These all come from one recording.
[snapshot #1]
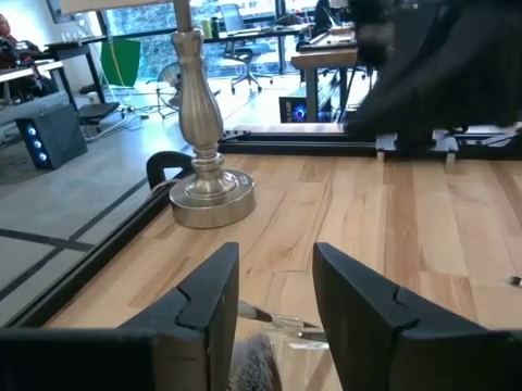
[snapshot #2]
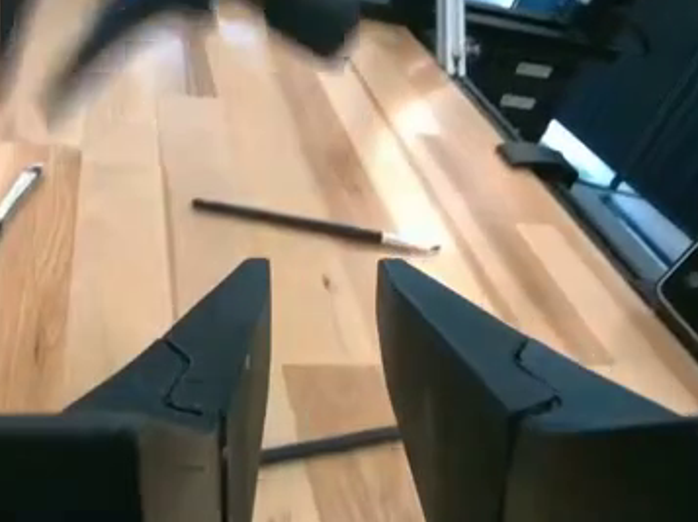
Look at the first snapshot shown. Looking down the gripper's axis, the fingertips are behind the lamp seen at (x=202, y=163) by 14.7 in.
